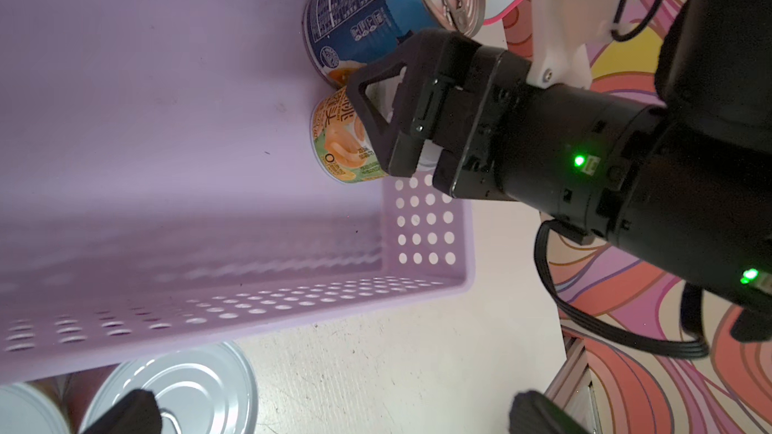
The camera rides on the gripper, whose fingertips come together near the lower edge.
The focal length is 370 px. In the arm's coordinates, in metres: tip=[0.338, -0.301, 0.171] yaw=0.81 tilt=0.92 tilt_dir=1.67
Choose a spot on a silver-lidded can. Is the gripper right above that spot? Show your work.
Silver-lidded can: at (197, 415)
Spot straight below the gripper: (196, 354)
Error right in the image ≈ 0.002 m
Error up in the image ≈ -0.024 m
Image right, in the arm's axes = (cos(yaw), sin(yaw)) = (cos(0.81), sin(0.81)) = (0.689, 0.724)
Image up, in the arm's axes = (-sin(yaw), cos(yaw)) = (-0.724, 0.689)
Move = error right × image right + error up × image up = 0.002 × (0.689, 0.724) + (-0.024) × (-0.724, 0.689) = (0.019, -0.015) m
New position = tip + move = (0.338, -0.301) + (0.019, -0.015) = (0.357, -0.316) m
Distance to move = √(0.019² + (-0.015)²) = 0.024 m
Lined up (within 0.02 m)? 0.024 ≥ 0.02, so no
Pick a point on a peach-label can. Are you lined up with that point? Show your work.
Peach-label can: at (338, 145)
Spot straight below the gripper: (196, 354)
Error right in the image ≈ 0.108 m
Error up in the image ≈ 0.120 m
Image right, in the arm's axes = (cos(yaw), sin(yaw)) = (cos(0.81), sin(0.81)) = (0.689, 0.724)
Image up, in the arm's axes = (-sin(yaw), cos(yaw)) = (-0.724, 0.689)
Move = error right × image right + error up × image up = 0.108 × (0.689, 0.724) + 0.120 × (-0.724, 0.689) = (-0.012, 0.161) m
New position = tip + move = (0.338, -0.301) + (-0.012, 0.161) = (0.326, -0.140) m
Distance to move = √((-0.012)² + 0.161²) = 0.161 m
Lined up (within 0.02 m)? 0.161 ≥ 0.02, so no
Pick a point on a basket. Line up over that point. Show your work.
Basket: at (432, 286)
Spot straight below the gripper: (196, 354)
Error right in the image ≈ 0.159 m
Error up in the image ≈ 0.024 m
Image right, in the arm's axes = (cos(yaw), sin(yaw)) = (cos(0.81), sin(0.81)) = (0.689, 0.724)
Image up, in the arm's axes = (-sin(yaw), cos(yaw)) = (-0.724, 0.689)
Move = error right × image right + error up × image up = 0.159 × (0.689, 0.724) + 0.024 × (-0.724, 0.689) = (0.092, 0.132) m
New position = tip + move = (0.338, -0.301) + (0.092, 0.132) = (0.430, -0.169) m
Distance to move = √(0.092² + 0.132²) = 0.161 m
Lined up before moving (within 0.02 m)? 0.161 ≥ 0.02, so no
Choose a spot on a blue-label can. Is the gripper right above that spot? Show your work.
Blue-label can: at (374, 6)
Spot straight below the gripper: (196, 354)
Error right in the image ≈ 0.100 m
Error up in the image ≈ 0.197 m
Image right, in the arm's axes = (cos(yaw), sin(yaw)) = (cos(0.81), sin(0.81)) = (0.689, 0.724)
Image up, in the arm's axes = (-sin(yaw), cos(yaw)) = (-0.724, 0.689)
Move = error right × image right + error up × image up = 0.100 × (0.689, 0.724) + 0.197 × (-0.724, 0.689) = (-0.074, 0.208) m
New position = tip + move = (0.338, -0.301) + (-0.074, 0.208) = (0.264, -0.093) m
Distance to move = √((-0.074)² + 0.208²) = 0.221 m
Lined up (within 0.02 m)? 0.221 ≥ 0.02, so no
